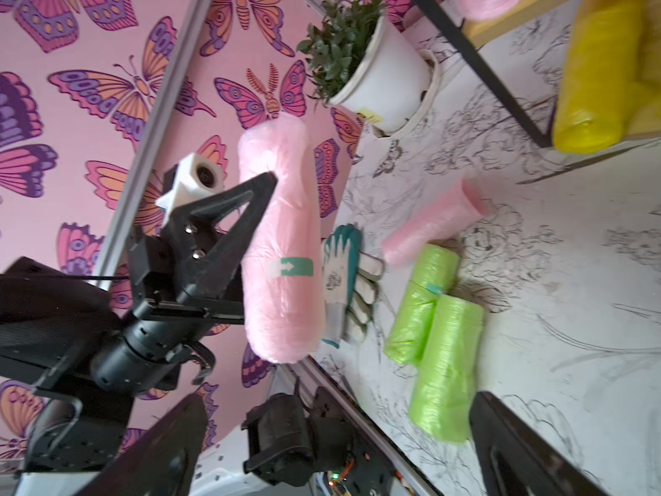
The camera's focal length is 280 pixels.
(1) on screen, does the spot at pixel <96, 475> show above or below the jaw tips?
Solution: Below.
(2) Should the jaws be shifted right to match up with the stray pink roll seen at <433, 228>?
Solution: Yes.
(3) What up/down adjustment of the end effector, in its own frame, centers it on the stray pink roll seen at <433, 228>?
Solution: 5.3 cm down.
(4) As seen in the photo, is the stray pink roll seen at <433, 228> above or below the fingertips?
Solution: Above.
